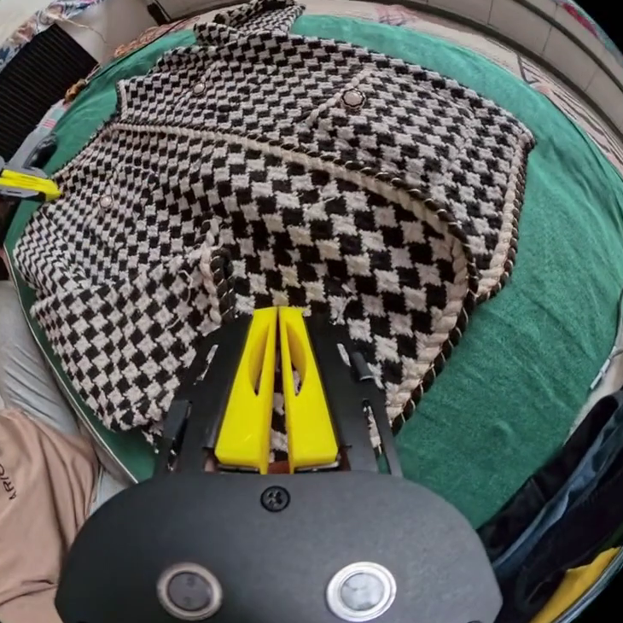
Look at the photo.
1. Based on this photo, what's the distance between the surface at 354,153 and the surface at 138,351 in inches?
around 12.1 inches
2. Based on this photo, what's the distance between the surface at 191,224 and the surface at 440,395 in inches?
around 12.5 inches
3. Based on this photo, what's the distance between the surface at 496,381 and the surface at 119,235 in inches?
around 19.2 inches
